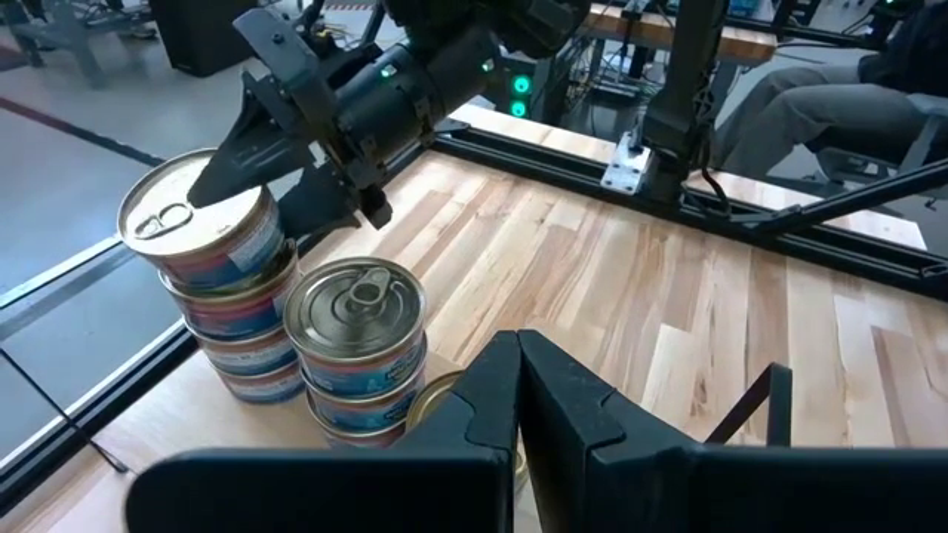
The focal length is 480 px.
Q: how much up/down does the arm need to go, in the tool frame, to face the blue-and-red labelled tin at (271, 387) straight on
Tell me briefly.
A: I'd say 16.0cm down.
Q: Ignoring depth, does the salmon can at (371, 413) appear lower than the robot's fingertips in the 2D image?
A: Yes.
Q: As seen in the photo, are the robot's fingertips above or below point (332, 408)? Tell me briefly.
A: In the photo, the robot's fingertips are above point (332, 408).
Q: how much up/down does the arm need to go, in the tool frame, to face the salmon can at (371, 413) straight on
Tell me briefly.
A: I'd say 13.7cm down.
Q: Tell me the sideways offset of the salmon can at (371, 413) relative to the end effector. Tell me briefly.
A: Roughly 7.9cm left.
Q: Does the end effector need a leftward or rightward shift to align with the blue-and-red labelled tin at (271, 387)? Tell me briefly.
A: From what I can see, left.
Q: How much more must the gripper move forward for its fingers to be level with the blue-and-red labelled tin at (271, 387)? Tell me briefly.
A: The blue-and-red labelled tin at (271, 387): 22.6cm.
